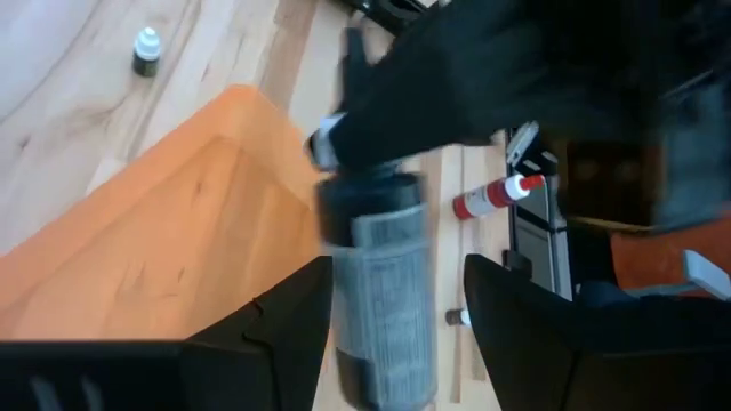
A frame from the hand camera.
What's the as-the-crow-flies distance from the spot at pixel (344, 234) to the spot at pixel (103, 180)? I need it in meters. 0.268m or so.
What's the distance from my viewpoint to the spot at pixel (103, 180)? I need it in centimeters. The camera is 28.3cm from the spot at pixel (103, 180).
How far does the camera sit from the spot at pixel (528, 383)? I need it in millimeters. The depth is 71mm.
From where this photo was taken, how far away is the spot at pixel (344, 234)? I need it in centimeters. Close to 10.4cm.
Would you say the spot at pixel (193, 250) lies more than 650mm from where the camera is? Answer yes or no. No
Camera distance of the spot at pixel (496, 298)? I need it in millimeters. Roughly 83mm.
